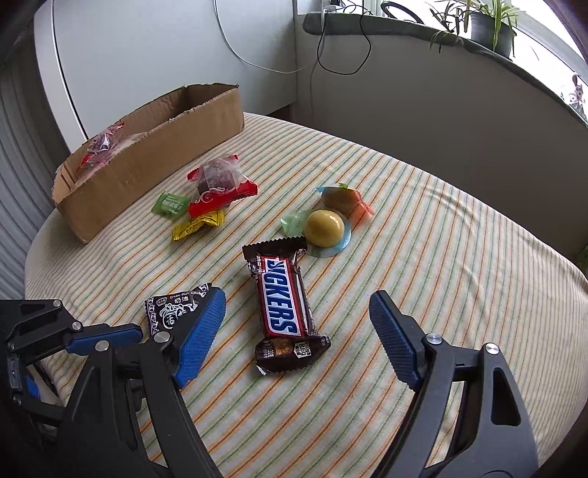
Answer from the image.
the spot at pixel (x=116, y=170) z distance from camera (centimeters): 16.0
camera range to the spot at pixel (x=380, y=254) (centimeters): 15.4
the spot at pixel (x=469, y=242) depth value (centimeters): 15.3
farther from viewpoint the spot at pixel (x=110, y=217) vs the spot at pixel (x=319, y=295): spot at pixel (x=110, y=217)
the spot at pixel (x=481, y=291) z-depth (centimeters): 12.5
